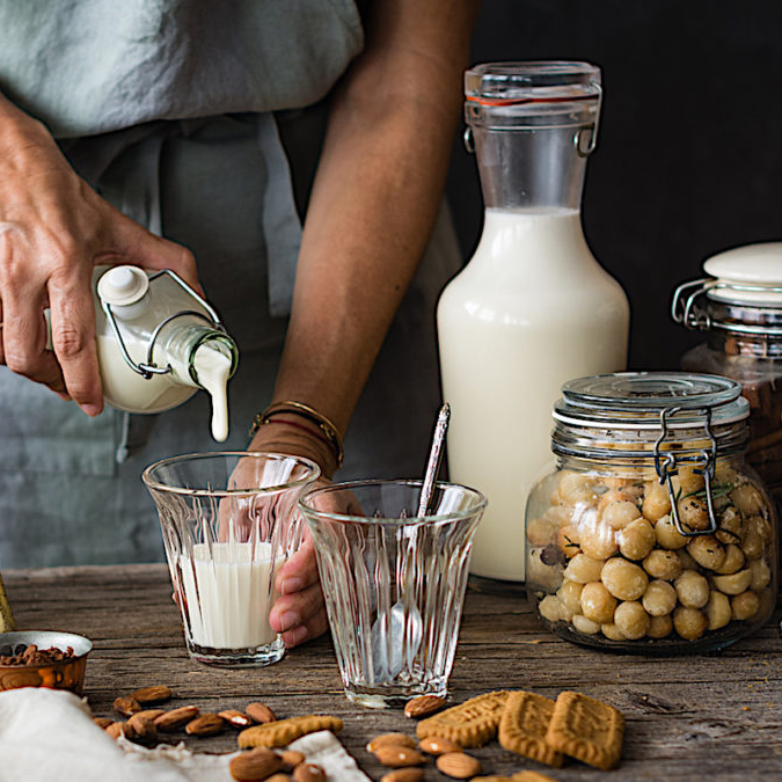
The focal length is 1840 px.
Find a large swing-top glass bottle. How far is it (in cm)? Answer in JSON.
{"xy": [524, 291], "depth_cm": 96.7}
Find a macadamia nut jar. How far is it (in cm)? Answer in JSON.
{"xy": [650, 516], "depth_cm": 86.5}
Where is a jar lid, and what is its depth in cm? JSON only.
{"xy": [651, 400], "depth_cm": 88.5}
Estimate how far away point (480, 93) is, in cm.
99.2
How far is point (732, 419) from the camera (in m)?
0.88
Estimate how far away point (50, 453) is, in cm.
121.5
